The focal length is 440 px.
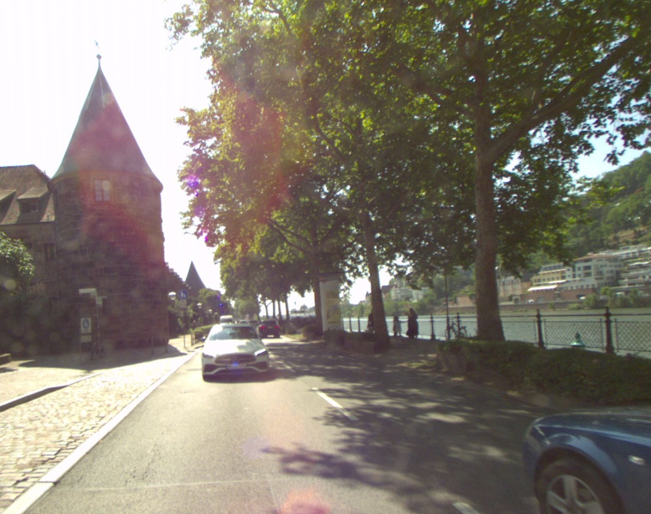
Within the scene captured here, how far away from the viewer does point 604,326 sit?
13256mm

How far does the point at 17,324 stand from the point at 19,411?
20.1 m

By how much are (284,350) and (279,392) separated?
39.7 ft

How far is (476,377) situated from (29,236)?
100 feet

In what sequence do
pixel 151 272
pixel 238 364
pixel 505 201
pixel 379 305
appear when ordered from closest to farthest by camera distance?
pixel 238 364
pixel 505 201
pixel 379 305
pixel 151 272

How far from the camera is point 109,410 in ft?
24.5

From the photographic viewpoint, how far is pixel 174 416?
7.25m

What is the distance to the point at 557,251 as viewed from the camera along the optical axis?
2261cm

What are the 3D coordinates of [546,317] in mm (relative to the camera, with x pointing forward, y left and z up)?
(15298, -6522, -1971)

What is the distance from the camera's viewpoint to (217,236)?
1142 inches

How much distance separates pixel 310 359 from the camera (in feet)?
54.1

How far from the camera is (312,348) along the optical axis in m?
22.4

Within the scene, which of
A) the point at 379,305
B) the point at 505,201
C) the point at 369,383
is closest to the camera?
the point at 369,383

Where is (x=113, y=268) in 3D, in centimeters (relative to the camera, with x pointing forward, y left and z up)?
(2652, 1364, -56)

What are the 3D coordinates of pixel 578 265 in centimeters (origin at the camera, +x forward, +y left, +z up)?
(2199, -1041, -58)

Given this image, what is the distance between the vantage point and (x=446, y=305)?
20.2 meters

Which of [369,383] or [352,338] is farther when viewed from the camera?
[352,338]

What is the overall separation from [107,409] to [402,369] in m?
8.80

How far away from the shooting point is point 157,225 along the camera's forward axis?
1177 inches

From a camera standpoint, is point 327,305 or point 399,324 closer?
point 399,324

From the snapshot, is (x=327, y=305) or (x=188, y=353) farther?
(x=327, y=305)

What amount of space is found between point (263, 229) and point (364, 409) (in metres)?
29.1

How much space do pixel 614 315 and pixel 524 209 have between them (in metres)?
6.92
